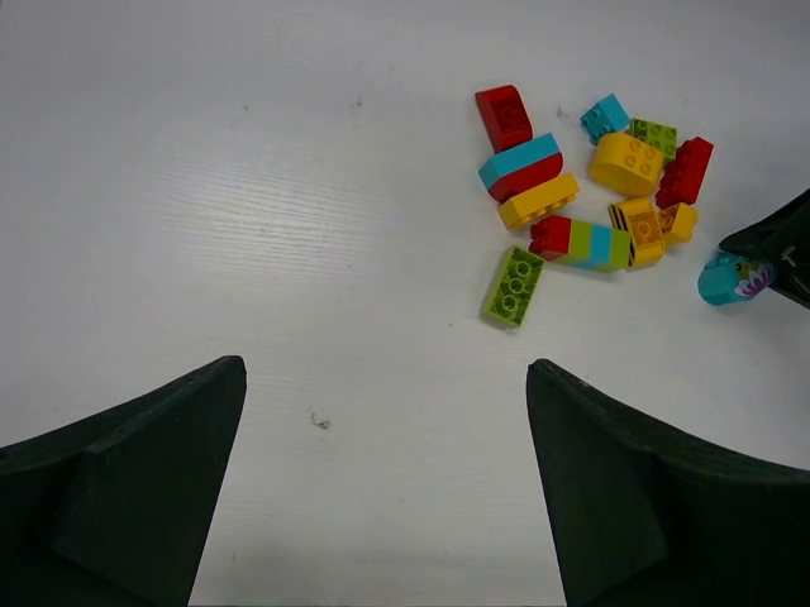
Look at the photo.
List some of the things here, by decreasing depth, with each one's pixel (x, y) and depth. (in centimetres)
- green toy block: [662, 137]; 45.6 cm
- yellow toy block: [637, 216]; 44.5 cm
- red toy block: [682, 180]; 44.3 cm
- yellow toy block: [677, 223]; 43.6 cm
- red toy block: [503, 111]; 43.0 cm
- yellow toy block: [622, 162]; 42.4 cm
- green toy block: [620, 240]; 42.2 cm
- red toy block: [528, 177]; 41.4 cm
- red toy block: [551, 237]; 41.1 cm
- green toy block: [518, 273]; 41.1 cm
- yellow toy block: [524, 208]; 40.9 cm

